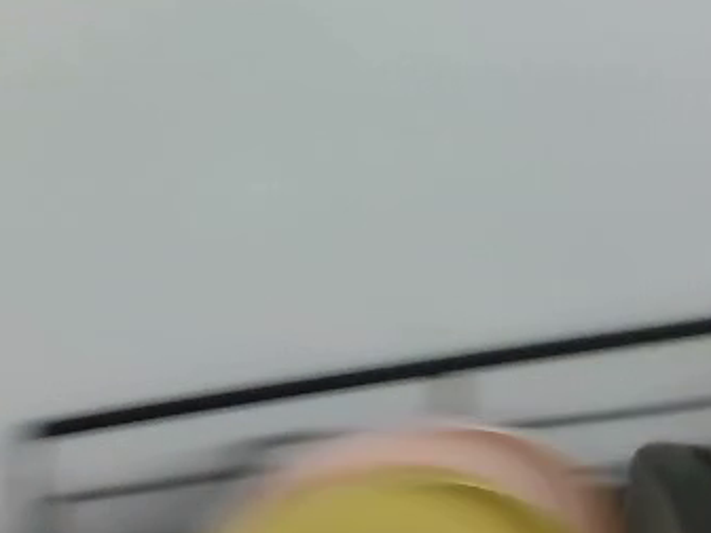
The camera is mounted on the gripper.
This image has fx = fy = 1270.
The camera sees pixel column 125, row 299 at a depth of 57 cm.
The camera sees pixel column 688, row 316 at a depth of 65 cm.
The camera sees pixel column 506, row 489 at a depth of 53 cm.
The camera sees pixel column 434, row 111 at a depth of 55 cm.
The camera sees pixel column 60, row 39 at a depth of 49 cm.
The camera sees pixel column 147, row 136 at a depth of 52 cm.
